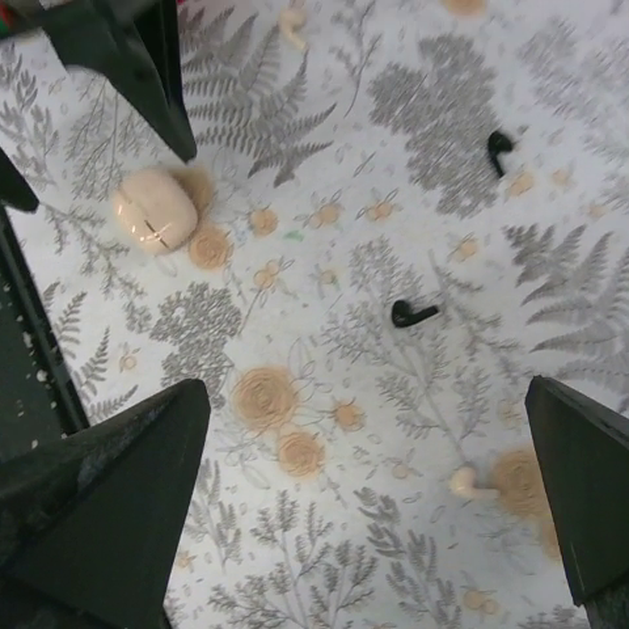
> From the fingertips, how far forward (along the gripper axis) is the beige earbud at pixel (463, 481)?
6.5 cm
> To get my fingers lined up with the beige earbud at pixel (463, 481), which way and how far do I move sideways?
Right 5.8 cm
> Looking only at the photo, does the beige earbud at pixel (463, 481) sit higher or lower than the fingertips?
Lower
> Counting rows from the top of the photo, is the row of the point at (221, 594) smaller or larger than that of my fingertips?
Larger
